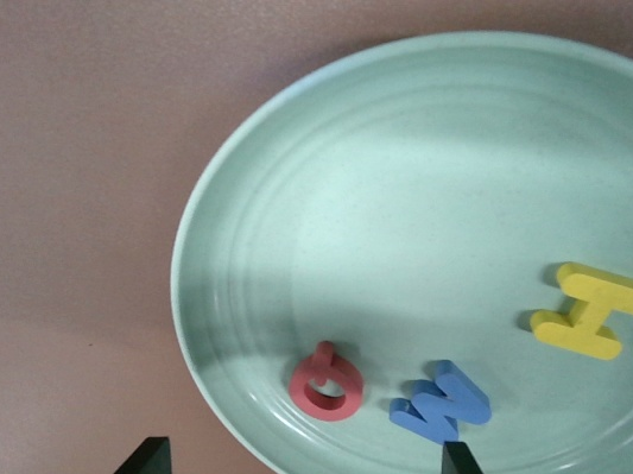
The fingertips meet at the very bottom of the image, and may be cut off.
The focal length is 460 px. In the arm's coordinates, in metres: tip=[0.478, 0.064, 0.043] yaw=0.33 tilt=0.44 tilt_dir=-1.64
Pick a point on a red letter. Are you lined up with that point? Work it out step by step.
Red letter: at (329, 383)
Where the gripper would land: (331, 381)
Error right in the image ≈ -0.001 m
Error up in the image ≈ -0.002 m
Image right, in the arm's axes = (cos(yaw), sin(yaw)) = (cos(0.33), sin(0.33)) = (0.946, 0.324)
Image up, in the arm's axes = (-sin(yaw), cos(yaw)) = (-0.324, 0.946)
Move = error right · image right + error up · image up = -0.001 · (0.946, 0.324) + (-0.002) · (-0.324, 0.946) = (0.000, -0.002) m
Goal = tip + move = (0.478, 0.064) + (0.000, -0.002) = (0.478, 0.062) m
Length of the move = √(0.000² + (-0.002)²) = 0.002 m
Lined up (within 0.02 m)? 0.002 < 0.02, so yes
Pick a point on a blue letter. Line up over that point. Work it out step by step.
Blue letter: at (442, 403)
Where the gripper would land: (331, 381)
Error right in the image ≈ 0.048 m
Error up in the image ≈ -0.001 m
Image right, in the arm's axes = (cos(yaw), sin(yaw)) = (cos(0.33), sin(0.33)) = (0.946, 0.324)
Image up, in the arm's axes = (-sin(yaw), cos(yaw)) = (-0.324, 0.946)
Move = error right · image right + error up · image up = 0.048 · (0.946, 0.324) + (-0.001) · (-0.324, 0.946) = (0.046, 0.015) m
Goal = tip + move = (0.478, 0.064) + (0.046, 0.015) = (0.524, 0.079) m
Length of the move = √(0.046² + 0.015²) = 0.048 m
Already lined up (within 0.02 m)? 0.048 ≥ 0.02, so no
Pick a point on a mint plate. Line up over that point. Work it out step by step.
Mint plate: at (428, 178)
Where the gripper would land: (331, 381)
Error right in the image ≈ 0.036 m
Error up in the image ≈ 0.091 m
Image right, in the arm's axes = (cos(yaw), sin(yaw)) = (cos(0.33), sin(0.33)) = (0.946, 0.324)
Image up, in the arm's axes = (-sin(yaw), cos(yaw)) = (-0.324, 0.946)
Move = error right · image right + error up · image up = 0.036 · (0.946, 0.324) + 0.091 · (-0.324, 0.946) = (0.005, 0.098) m
Goal = tip + move = (0.478, 0.064) + (0.005, 0.098) = (0.483, 0.162) m
Length of the move = √(0.005² + 0.098²) = 0.098 m
Already lined up (within 0.02 m)? 0.098 ≥ 0.02, so no
